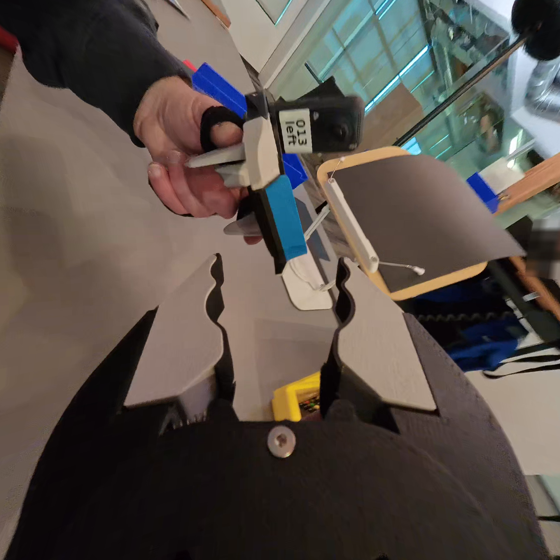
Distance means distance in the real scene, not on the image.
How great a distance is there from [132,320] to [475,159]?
237.68 inches

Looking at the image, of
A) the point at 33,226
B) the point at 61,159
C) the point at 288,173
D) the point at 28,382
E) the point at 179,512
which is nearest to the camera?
the point at 179,512

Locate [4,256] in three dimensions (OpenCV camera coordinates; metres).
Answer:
(-0.243, -0.021, 0.207)

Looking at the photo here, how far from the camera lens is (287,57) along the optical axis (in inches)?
167.39

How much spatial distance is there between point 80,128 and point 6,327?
295 millimetres

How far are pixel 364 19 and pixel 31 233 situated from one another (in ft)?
20.478

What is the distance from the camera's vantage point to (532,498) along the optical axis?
3486 millimetres

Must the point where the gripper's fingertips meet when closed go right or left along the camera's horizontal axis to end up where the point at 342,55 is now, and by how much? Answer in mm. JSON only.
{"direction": "right", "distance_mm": 1199}

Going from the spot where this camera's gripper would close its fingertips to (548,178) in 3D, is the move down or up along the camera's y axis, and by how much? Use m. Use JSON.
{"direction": "up", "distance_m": 0.847}

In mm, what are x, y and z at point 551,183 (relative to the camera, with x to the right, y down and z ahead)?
(2331, -831, 2013)

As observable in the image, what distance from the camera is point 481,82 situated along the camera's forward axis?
11.213 ft

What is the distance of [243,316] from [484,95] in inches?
217.48

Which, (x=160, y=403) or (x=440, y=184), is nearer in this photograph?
(x=160, y=403)

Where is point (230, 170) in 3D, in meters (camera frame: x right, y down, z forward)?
(-0.042, -0.094, 0.202)

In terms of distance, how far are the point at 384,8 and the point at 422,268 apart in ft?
20.130

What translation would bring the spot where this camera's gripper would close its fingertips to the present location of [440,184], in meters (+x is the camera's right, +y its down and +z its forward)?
(0.355, -0.196, 0.367)

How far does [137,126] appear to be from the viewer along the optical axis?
8.25 inches

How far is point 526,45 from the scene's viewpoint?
1.418 m

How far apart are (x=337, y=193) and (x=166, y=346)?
18.04 inches

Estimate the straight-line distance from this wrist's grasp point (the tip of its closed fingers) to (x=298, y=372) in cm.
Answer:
30.2

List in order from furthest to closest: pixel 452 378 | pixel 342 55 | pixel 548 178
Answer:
1. pixel 342 55
2. pixel 548 178
3. pixel 452 378

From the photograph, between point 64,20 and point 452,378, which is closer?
point 452,378

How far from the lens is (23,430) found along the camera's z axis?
0.168 metres

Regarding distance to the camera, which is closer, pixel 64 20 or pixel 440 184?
pixel 64 20

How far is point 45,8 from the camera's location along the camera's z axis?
0.181 m

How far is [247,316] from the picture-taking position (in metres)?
0.379

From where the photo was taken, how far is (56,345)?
203mm
